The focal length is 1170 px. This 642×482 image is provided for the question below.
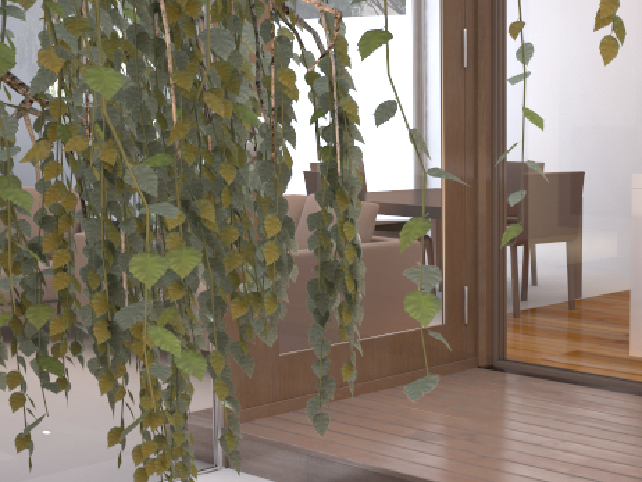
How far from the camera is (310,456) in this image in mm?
3838

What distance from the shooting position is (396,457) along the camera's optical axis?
3.64 m

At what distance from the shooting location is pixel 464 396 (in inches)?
171

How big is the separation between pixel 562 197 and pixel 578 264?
0.87 ft

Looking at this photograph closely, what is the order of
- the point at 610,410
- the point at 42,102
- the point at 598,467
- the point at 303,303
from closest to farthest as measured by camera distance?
the point at 42,102 < the point at 598,467 < the point at 610,410 < the point at 303,303

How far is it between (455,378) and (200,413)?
966mm

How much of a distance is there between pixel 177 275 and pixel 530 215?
3.51m

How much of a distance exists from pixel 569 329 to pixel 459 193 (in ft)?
2.25

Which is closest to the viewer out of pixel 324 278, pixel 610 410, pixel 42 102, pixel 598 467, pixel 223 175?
pixel 223 175

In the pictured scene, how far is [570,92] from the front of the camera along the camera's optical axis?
4.39 metres

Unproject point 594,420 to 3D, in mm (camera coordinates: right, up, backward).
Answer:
(852, -597, -3862)

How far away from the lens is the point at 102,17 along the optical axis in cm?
74

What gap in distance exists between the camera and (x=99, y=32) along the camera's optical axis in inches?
28.9

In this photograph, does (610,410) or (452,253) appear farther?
(452,253)

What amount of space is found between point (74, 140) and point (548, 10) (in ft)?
12.2

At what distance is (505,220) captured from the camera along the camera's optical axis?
4.71 meters

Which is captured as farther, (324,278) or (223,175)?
(324,278)

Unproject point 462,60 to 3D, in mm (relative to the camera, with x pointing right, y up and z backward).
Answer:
(487, 691, -4639)

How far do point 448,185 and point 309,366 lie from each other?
0.86m

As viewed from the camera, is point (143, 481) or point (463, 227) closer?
point (143, 481)

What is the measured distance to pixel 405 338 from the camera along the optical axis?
459 cm

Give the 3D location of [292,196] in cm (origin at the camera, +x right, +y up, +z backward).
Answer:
(-9, 15, -427)

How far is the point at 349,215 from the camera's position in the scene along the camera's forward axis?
129 cm
